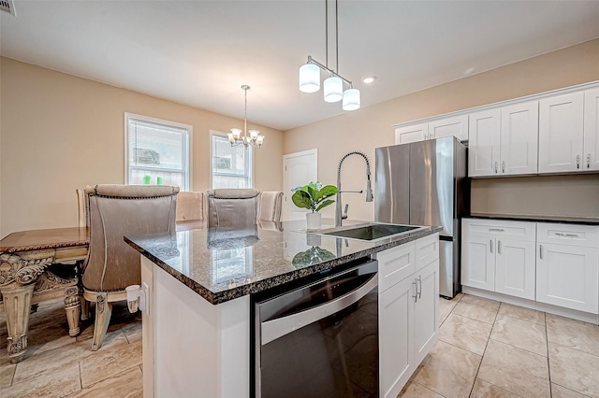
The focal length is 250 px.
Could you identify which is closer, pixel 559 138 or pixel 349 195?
pixel 559 138

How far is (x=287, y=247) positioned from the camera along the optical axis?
107 cm

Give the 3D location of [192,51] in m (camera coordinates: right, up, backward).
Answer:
(-1.15, 1.58, -2.65)

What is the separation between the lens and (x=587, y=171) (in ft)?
7.52

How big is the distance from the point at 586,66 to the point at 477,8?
146 centimetres

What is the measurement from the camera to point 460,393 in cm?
142

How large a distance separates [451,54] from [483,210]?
188 cm

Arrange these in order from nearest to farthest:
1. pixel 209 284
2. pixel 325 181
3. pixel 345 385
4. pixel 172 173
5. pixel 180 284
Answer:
1. pixel 209 284
2. pixel 180 284
3. pixel 345 385
4. pixel 172 173
5. pixel 325 181

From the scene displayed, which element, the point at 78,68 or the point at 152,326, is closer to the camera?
the point at 152,326

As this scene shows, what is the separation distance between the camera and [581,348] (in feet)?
5.99

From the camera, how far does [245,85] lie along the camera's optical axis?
3428mm

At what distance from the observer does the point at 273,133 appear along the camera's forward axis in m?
5.55

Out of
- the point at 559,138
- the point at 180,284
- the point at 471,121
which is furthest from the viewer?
the point at 471,121

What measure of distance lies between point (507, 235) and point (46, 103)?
5.46m

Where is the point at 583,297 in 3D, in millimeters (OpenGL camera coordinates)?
(2496, -868, -2172)

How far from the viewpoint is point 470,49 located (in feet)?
8.59

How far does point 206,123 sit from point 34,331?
3.44 meters

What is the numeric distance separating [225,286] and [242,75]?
316 cm

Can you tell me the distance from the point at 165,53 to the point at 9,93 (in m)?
1.87

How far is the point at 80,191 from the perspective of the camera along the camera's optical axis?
8.48 feet

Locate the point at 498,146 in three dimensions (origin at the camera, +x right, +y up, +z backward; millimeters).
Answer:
(2198, 585, -2732)

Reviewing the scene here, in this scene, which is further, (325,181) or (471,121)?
(325,181)

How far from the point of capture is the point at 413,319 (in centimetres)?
140
